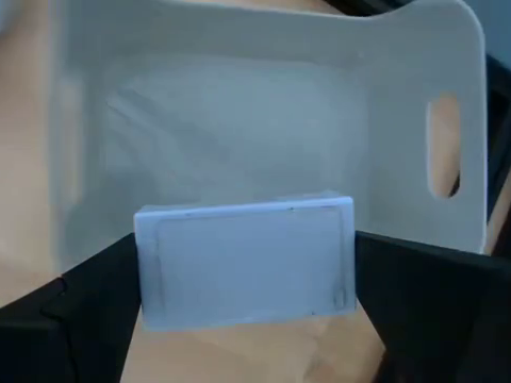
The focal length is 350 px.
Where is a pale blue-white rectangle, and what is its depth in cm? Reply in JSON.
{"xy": [245, 261], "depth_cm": 9.7}
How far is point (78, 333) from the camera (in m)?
0.065
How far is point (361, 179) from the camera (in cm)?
23.6
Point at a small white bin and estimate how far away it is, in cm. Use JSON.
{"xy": [272, 117], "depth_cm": 22.7}
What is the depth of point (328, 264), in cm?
9.8
